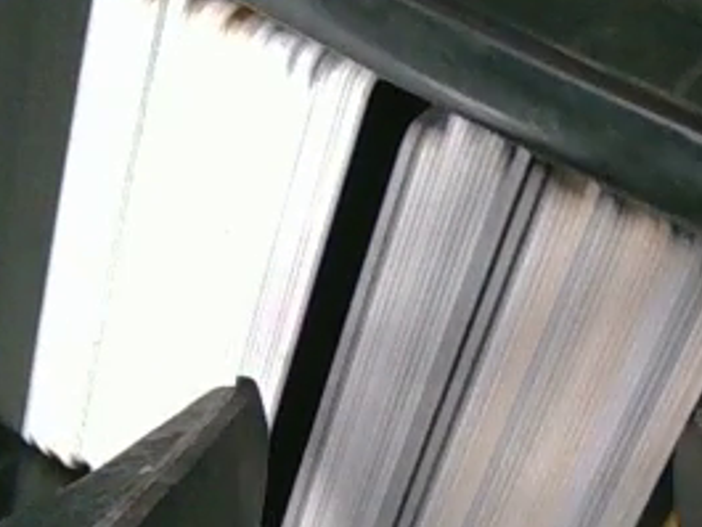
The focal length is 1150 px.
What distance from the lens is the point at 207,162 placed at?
15.8cm

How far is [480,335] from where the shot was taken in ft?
0.487

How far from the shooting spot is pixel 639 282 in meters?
0.136

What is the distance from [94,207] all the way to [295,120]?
1.53 inches

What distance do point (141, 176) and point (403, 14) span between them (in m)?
0.061

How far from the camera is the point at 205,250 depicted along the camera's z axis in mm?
163

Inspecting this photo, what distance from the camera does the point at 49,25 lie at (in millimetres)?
158

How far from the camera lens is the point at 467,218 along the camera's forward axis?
0.143 metres

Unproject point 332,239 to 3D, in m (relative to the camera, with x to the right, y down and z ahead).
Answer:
(-0.002, -0.003, 0.153)

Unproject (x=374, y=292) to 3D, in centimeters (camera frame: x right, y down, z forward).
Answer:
(0.4, 0.4, 15.4)

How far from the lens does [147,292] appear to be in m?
0.171

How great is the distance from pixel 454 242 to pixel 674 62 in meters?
0.036

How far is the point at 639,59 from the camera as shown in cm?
13.9

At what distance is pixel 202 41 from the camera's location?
0.151 m

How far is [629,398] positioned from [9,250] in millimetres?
92

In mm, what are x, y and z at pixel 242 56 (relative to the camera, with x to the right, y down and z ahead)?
(-13, -26, 149)
